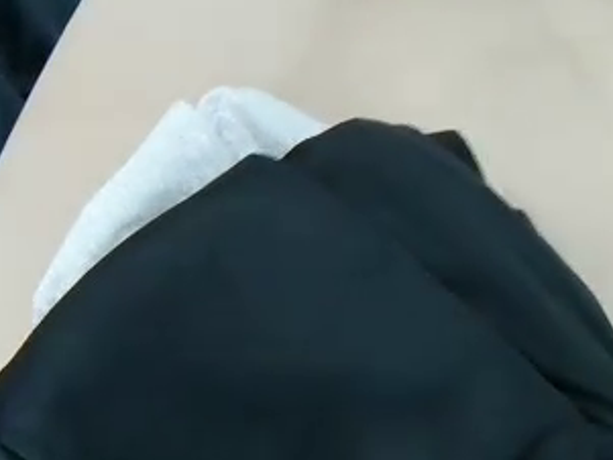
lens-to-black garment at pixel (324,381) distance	21 centimeters
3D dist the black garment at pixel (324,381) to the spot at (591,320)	11 centimeters
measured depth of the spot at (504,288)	24 centimeters
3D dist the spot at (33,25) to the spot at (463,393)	57 centimeters
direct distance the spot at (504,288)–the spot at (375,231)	5 centimeters
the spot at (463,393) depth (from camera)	22 centimeters
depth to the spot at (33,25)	64 centimeters
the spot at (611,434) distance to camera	25 centimeters
